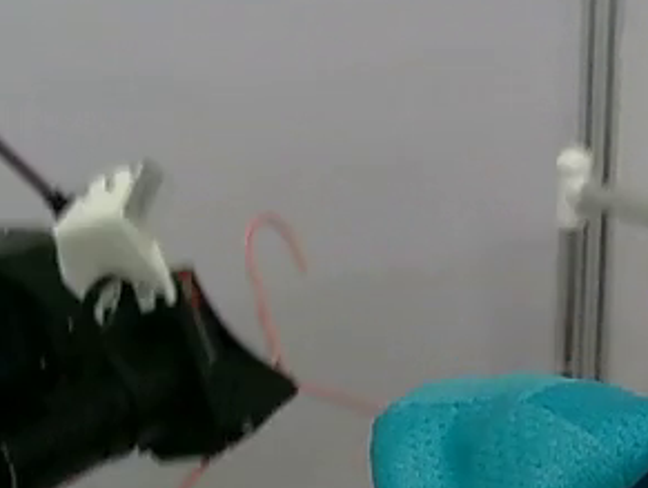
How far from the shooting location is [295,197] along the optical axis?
79.2 cm

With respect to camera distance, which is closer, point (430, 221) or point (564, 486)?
point (564, 486)

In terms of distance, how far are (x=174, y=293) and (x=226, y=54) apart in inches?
13.22

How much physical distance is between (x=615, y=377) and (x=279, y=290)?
0.432 meters

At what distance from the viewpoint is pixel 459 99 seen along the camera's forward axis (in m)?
0.844

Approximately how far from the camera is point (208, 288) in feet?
2.566

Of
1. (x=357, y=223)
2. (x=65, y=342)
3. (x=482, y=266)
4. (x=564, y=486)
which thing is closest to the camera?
(x=564, y=486)

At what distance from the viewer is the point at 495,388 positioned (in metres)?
0.100

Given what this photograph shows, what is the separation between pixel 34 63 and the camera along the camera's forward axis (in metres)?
0.693

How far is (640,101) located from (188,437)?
630 mm

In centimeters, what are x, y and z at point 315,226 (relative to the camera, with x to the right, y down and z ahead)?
(-0.6, -1.5, 80.7)

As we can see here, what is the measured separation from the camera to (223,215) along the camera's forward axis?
0.771 meters

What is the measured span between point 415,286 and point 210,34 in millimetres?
305

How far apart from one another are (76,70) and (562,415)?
663 millimetres

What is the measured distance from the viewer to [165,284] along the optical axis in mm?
455

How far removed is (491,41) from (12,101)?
0.424m

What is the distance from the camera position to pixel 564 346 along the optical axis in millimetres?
985

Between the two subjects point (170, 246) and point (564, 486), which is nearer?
point (564, 486)

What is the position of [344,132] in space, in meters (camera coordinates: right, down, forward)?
(0.021, -0.098, 0.799)

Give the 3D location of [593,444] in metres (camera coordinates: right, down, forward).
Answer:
(0.029, 0.021, 0.089)

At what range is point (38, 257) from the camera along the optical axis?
0.394 m

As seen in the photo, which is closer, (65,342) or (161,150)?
(65,342)

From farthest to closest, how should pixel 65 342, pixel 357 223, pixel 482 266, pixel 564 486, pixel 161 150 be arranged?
pixel 482 266, pixel 357 223, pixel 161 150, pixel 65 342, pixel 564 486
